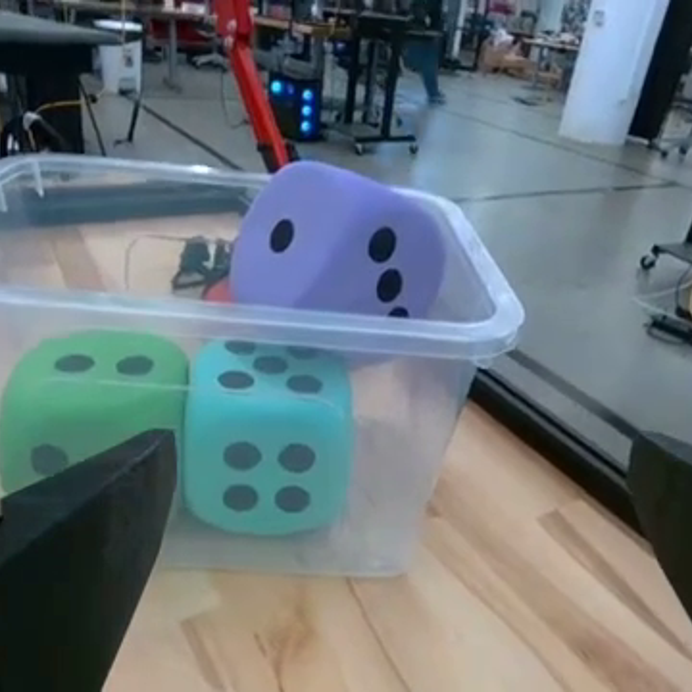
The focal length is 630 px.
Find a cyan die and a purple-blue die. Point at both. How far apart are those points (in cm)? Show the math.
Cyan die: at (266, 460), depth ≈ 26.0 cm
Purple-blue die: at (339, 247), depth ≈ 27.8 cm
Difference across the image ≈ 9.6 cm
Depth difference = 27.8 - 26.0 = 1.8 cm
Distance = √(difference across the image² + depth difference²) = √(9.6² + 1.8²) = 9.8 cm
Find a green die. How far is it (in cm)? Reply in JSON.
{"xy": [97, 391], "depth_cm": 23.7}
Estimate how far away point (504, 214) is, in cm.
398.8
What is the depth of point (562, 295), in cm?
296.6
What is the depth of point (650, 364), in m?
2.46
